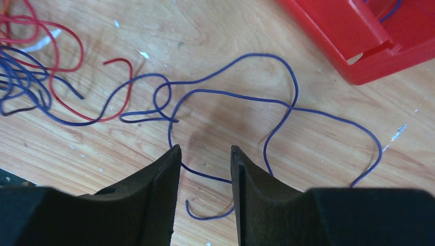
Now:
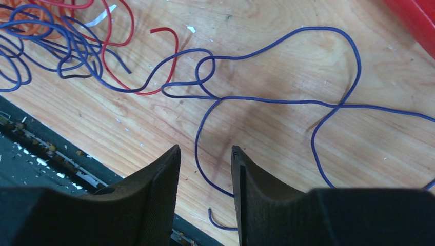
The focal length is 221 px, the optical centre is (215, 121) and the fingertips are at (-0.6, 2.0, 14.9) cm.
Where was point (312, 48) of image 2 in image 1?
[258, 71]
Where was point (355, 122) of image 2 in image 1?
[297, 133]
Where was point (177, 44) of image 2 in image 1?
[131, 71]
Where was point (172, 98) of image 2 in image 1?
[130, 122]
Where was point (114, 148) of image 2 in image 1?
[69, 176]
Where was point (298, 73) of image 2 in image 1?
[247, 93]
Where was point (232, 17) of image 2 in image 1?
[183, 44]
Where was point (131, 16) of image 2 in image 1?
[79, 41]
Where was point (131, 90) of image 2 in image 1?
[85, 118]
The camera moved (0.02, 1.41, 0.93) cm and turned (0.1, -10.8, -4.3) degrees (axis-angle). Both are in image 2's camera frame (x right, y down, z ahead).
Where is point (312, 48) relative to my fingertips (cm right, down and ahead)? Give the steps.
Match in image 1: (258, 71)
Lens distortion: small
Without the rotation = (258, 71) rotated by (-0.1, 10.8, 4.3) degrees = (307, 74)
Parallax in y = 74 - 48 = 26 px
Pixels from centre = 74 - 121 = -47 px
Depth = (focal length * move down - pixels from centre * move ahead) / parallax = (221 * 1.41 - (-47) * 0.93) / 26 = (311.61 - (-43.71)) / 26 = 355.32 / 26 = 13.7 cm
Right of the camera = (x - centre x) * depth / focal length = (312 - 215) * 13.7 / 221 = 6.0 cm
Down from the camera = (y - centre y) * depth / focal length = (48 - 121) * 13.7 / 221 = -4.5 cm
Offset = (right, down, depth) - fingertips = (6.0, -4.5, 13.7) - (-0.6, 2.0, 14.9) = (6.6, -6.5, -1.2) cm
Between the fingers? no
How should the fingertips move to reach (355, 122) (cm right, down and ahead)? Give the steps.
Match in image 1: (297, 133)
Lens distortion: small
Without the rotation = (297, 133) rotated by (-0.1, 10.8, 4.3) degrees = (347, 143)
Parallax in y = 143 - 122 = 21 px
Pixels from centre = 143 - 121 = 22 px
Depth = (focal length * move down - pixels from centre * move ahead) / parallax = (221 * 1.41 - 22 * 0.93) / 21 = (311.61 - 20.46) / 21 = 291.15 / 21 = 13.9 cm
Right of the camera = (x - centre x) * depth / focal length = (355 - 215) * 13.9 / 221 = 8.8 cm
Down from the camera = (y - centre y) * depth / focal length = (122 - 121) * 13.9 / 221 = 0.1 cm
Offset = (right, down, depth) - fingertips = (8.8, 0.1, 13.9) - (-0.6, 2.0, 14.9) = (9.4, -1.9, -1.0) cm
Between the fingers? no
